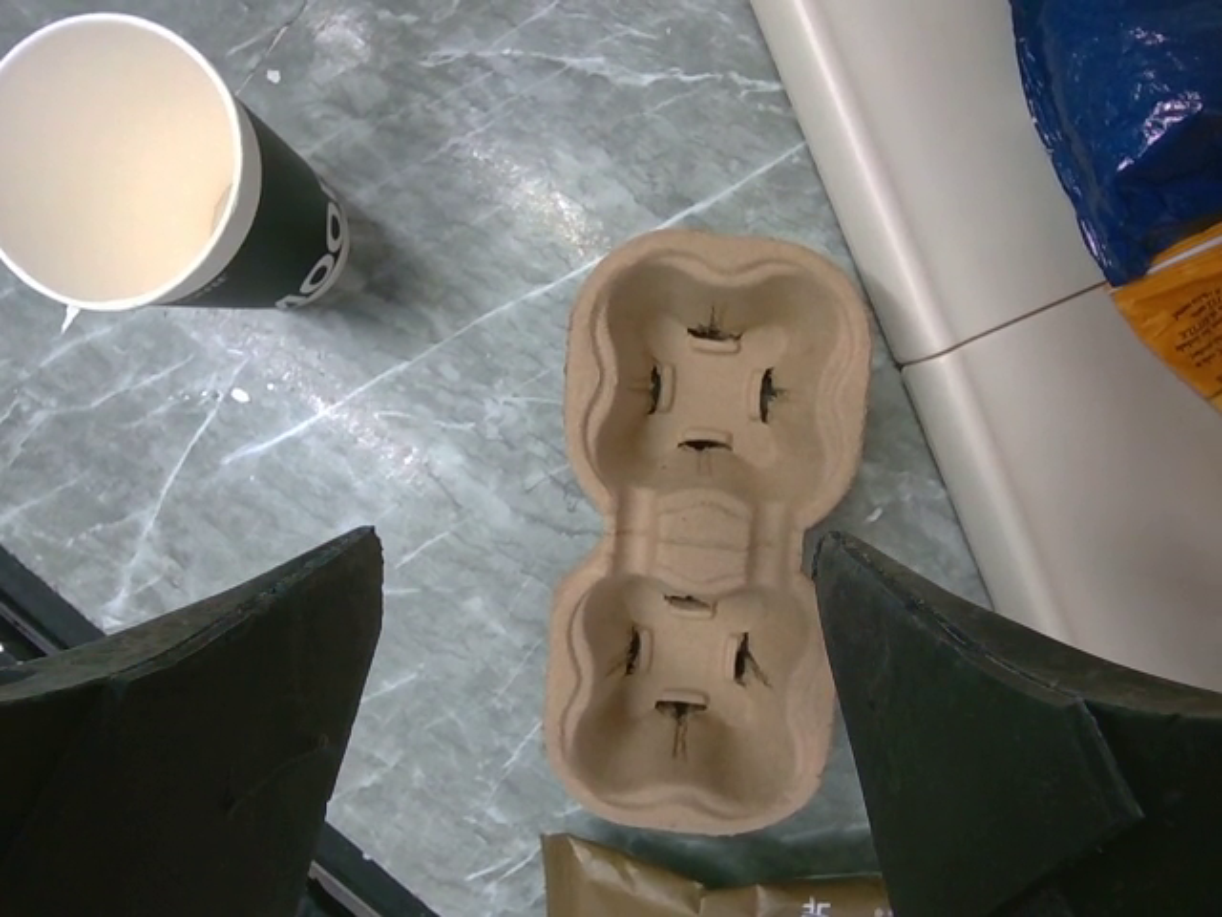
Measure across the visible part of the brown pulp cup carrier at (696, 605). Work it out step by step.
Actual span ≈ 21.3 cm
Endpoints: (677, 830), (729, 238)
Span in the image = sqrt((729 - 677)^2 + (830 - 238)^2) = 594 px
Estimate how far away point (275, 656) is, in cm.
10.3
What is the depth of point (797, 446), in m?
0.281
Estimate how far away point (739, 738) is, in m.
0.301
